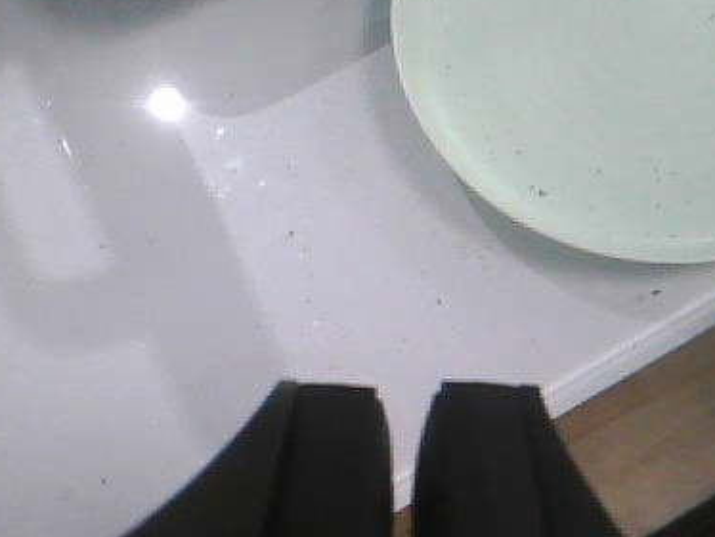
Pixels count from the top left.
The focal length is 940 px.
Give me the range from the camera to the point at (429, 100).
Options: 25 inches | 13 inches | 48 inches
13 inches
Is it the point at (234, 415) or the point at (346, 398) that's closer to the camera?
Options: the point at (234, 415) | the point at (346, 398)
the point at (346, 398)
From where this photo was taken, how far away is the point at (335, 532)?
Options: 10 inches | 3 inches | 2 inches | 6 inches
3 inches
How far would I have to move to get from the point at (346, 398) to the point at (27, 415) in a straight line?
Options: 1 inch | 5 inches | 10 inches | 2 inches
10 inches
